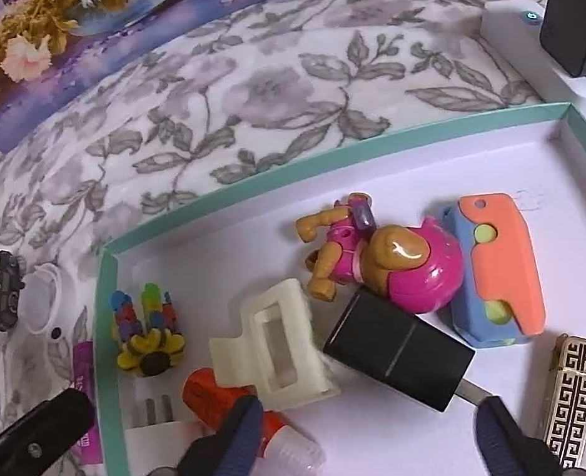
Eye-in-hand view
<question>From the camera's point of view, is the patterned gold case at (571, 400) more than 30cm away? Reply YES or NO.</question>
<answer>NO</answer>
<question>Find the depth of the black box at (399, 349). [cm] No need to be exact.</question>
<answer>13</answer>
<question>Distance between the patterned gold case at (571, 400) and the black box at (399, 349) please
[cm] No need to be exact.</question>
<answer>8</answer>
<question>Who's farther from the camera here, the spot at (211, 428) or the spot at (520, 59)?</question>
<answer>spot at (520, 59)</answer>
